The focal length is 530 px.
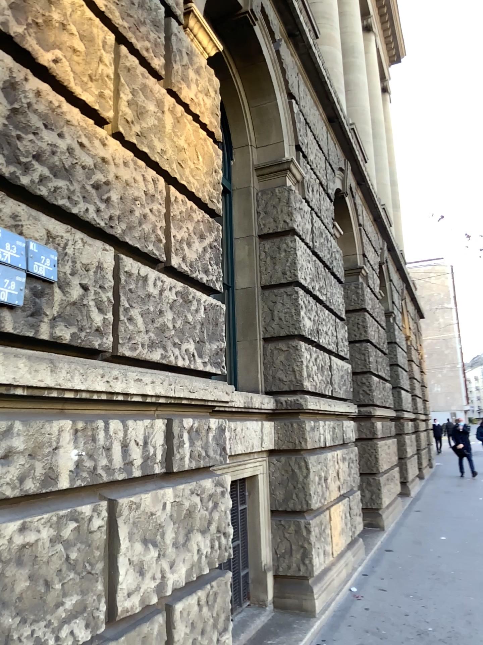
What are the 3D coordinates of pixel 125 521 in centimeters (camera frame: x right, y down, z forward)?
(-46, 82, 213)

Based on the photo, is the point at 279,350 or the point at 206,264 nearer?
the point at 206,264

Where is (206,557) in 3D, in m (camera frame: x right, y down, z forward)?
(-0.17, 1.23, 2.72)

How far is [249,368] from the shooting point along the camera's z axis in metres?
4.92

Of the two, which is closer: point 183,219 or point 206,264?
point 183,219

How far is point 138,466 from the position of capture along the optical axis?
226 cm

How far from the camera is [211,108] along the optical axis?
11.4ft

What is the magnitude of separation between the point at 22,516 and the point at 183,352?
1252 mm

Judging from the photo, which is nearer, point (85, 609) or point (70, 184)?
point (85, 609)

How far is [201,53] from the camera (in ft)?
11.1

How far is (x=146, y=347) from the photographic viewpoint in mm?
2422

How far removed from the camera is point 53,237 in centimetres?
191

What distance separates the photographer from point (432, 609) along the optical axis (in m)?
4.50

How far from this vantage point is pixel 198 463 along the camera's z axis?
2.77 m

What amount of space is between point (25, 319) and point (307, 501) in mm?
3857

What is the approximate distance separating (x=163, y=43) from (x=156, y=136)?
1.93ft

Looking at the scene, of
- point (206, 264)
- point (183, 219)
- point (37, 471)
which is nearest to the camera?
point (37, 471)

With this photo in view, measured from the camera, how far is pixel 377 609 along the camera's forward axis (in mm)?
4652

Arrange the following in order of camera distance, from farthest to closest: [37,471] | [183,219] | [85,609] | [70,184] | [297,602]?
[297,602] > [183,219] > [70,184] > [85,609] > [37,471]

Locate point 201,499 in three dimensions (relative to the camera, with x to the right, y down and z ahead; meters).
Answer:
(-0.20, 0.94, 2.74)

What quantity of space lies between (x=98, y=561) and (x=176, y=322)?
1175 millimetres

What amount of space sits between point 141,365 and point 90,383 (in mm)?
394

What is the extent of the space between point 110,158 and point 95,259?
50cm
